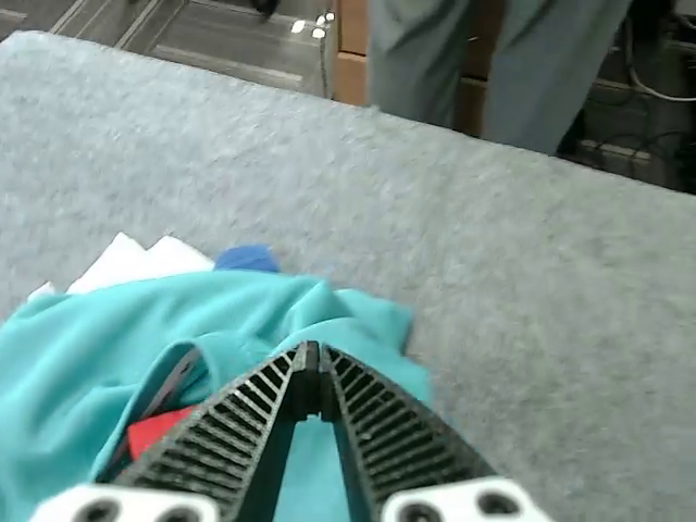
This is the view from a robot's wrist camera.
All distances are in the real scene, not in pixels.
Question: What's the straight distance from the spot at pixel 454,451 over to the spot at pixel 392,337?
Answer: The distance is about 7.8 inches.

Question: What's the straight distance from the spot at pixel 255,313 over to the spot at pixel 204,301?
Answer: The distance is about 1.2 inches.

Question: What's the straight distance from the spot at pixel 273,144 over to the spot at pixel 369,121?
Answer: The distance is about 2.8 inches.

